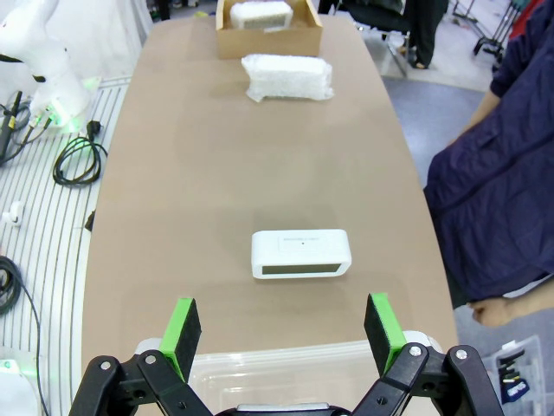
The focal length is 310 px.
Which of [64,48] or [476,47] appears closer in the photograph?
[64,48]

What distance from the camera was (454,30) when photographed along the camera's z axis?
8.849 ft

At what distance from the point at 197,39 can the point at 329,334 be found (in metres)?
0.759

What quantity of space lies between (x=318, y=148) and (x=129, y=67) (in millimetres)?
1783

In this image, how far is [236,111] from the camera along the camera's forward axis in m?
0.609

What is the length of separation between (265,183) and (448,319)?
0.385 meters

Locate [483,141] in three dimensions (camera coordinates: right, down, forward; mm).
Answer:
(399, -141, 508)

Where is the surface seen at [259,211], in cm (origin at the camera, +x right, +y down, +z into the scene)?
(-2.9, -0.4, 51.1)

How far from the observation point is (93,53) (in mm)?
1570

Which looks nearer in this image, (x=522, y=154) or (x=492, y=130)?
(x=522, y=154)

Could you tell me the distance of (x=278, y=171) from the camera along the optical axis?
549mm

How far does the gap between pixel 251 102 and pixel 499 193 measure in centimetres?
51.8

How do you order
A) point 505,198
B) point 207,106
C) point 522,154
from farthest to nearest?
point 207,106
point 505,198
point 522,154

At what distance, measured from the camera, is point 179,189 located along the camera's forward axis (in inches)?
20.64

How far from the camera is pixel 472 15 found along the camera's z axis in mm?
2933

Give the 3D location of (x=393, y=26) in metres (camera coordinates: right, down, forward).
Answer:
(0.814, -1.312, 1.828)

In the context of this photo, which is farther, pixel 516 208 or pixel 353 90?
pixel 353 90

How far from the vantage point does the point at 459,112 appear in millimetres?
2002

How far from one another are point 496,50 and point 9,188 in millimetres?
4109

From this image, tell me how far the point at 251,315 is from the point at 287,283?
0.071 metres

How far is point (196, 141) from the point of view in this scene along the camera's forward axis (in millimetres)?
572

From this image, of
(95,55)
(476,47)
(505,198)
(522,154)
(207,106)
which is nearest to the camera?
(522,154)

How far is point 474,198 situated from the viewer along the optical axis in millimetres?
538
